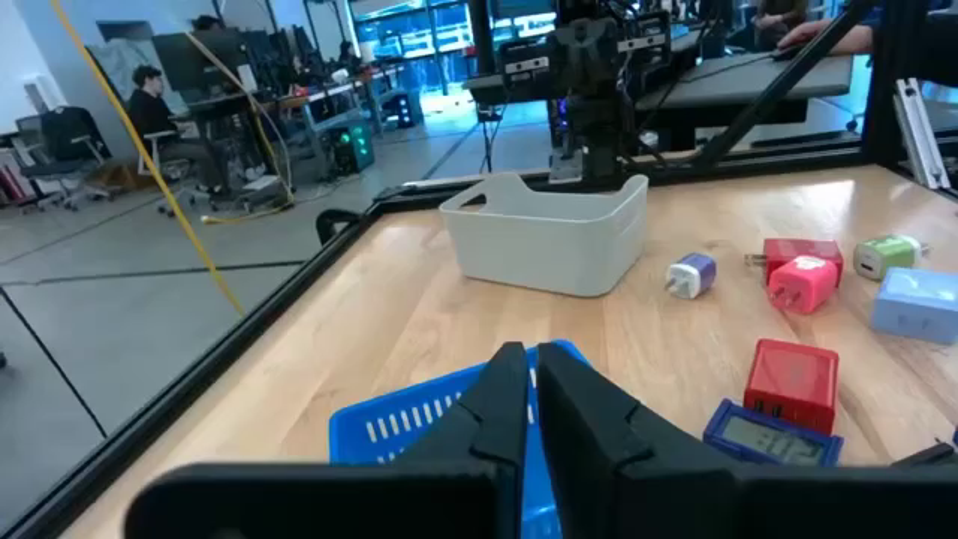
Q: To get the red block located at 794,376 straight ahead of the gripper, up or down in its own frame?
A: down
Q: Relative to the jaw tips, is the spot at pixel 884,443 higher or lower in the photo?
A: lower
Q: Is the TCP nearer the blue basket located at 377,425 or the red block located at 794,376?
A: the blue basket
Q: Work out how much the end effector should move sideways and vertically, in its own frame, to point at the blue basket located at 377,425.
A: left 0.075 m; down 0.132 m
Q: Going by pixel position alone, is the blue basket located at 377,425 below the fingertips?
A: yes
